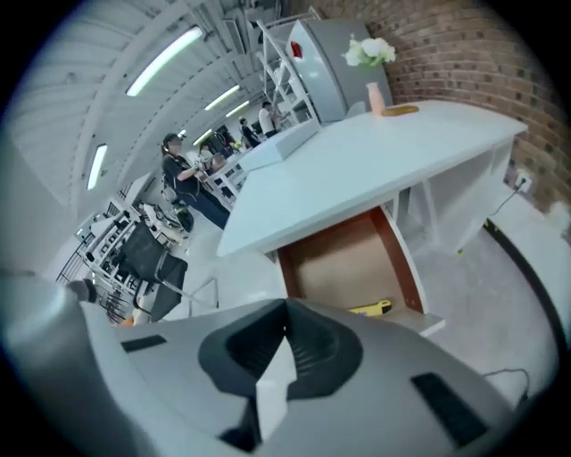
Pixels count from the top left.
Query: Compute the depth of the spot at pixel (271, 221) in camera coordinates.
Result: 205mm
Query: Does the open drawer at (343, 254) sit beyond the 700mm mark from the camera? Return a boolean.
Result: false
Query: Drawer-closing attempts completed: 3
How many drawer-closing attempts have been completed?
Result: Three drawer-closing attempts have been completed.
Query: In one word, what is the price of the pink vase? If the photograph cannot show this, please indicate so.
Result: Unknown
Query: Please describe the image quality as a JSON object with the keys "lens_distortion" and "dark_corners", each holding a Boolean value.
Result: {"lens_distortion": true, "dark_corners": true}
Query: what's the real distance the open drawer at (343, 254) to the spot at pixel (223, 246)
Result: 309mm
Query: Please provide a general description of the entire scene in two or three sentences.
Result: The photograph presents a wide-angle view of an indoor workspace with a brick wall and bright ceiling lights. A white table with an open drawer containing a yellow object stands in front of the gripper, and a vase of white flowers rests on the tabletop. Several people, a black chair and various pieces of equipment are visible in the background.
